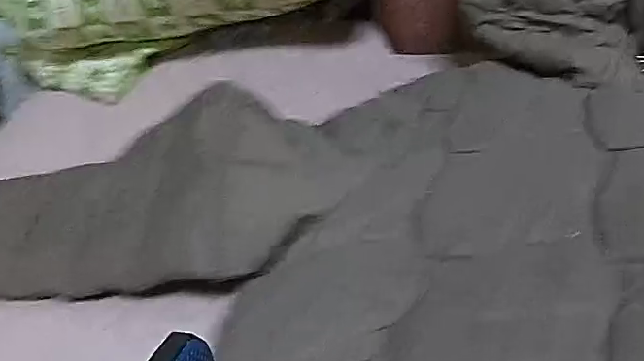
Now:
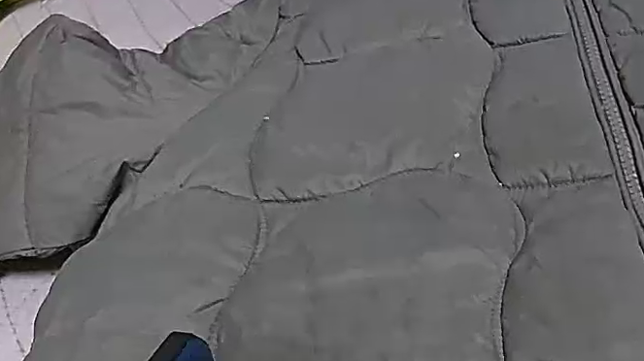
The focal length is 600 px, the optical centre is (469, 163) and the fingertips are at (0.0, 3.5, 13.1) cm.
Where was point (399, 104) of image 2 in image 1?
[531, 191]
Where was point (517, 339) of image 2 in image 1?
out of view
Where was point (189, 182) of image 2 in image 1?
[361, 236]
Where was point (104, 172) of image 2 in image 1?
[282, 219]
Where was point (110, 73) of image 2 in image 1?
[284, 138]
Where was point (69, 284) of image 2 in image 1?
[252, 305]
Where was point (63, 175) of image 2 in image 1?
[245, 217]
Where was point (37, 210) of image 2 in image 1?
[223, 242]
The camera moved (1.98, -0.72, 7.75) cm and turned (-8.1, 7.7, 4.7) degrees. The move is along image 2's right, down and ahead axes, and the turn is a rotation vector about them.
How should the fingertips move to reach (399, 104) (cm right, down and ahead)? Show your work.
Same point in image 1: (531, 191)
Lens distortion: small
Without the rotation = (531, 191) rotated by (8.1, -7.7, -4.7) degrees = (449, 104)
Shift in x = 449 − 399 = 50 px
Pixels from centre = 449 − 469 = -20 px
Depth = (focal length × move right − pixels from centre × move ahead) ÷ shift = (600 × 1.98 − (-20) × 7.75) ÷ 50 = (1188 − (-155)) ÷ 50 = 1343 ÷ 50 = 26.9 cm
Right of the camera = (x − centre x) × depth ÷ focal length = (399 − 469) × 26.9 ÷ 600 = -3.1 cm
Down from the camera = (y − centre y) × depth ÷ focal length = (104 − 163) × 26.9 ÷ 600 = -2.6 cm
From the fingertips = (right, down, depth) − fingertips = (-3.1, -2.6, 26.9) − (0.0, 3.5, 13.1) = (-3.1, -6.1, 13.8) cm
Would the fingertips close on that exact spot? no
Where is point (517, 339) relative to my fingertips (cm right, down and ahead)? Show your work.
Same point in image 1: out of view, so can't triangulate
Estimated depth ≈ 17.8 cm
Right of the camera ≈ 1.5 cm
Down from the camera ≈ 5.4 cm
From the fingertips = (right, down, depth) − fingertips = (1.5, 5.4, 17.8) − (0.0, 3.5, 13.1) = (1.5, 1.9, 4.7) cm
Would the fingertips close on that exact spot? no
